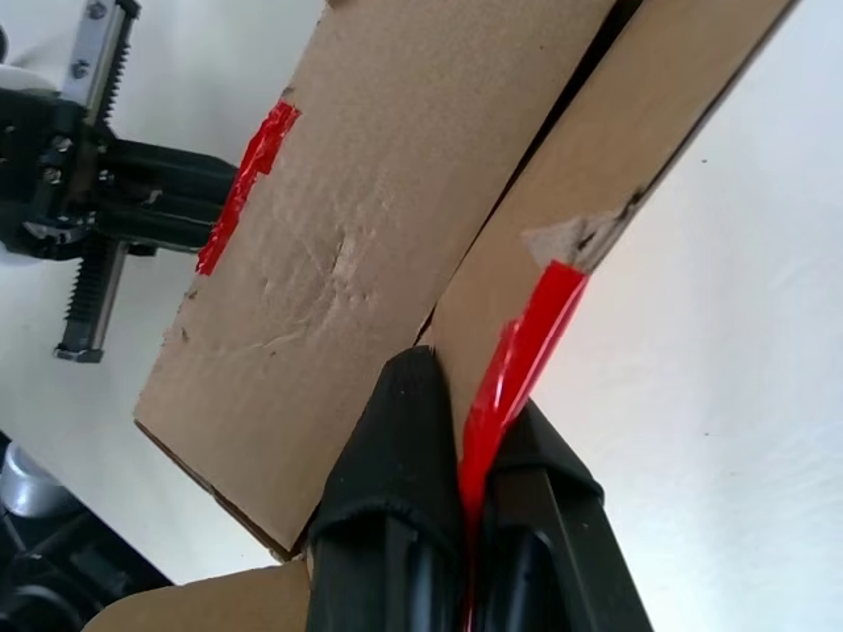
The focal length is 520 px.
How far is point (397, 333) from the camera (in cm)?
10.0
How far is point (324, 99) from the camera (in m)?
0.109
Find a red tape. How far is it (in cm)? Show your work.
Pixel: (265, 145)
Endpoints: (199, 272), (286, 104)
Apparent span = sqrt((286 - 199)^2 + (272 - 104)^2) = 189 px
True span: about 4.3 cm
Distance from the camera = focal length * true span / apparent span = 520 * 4.3 / 189 = 11.8 cm
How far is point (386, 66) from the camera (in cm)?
10.3
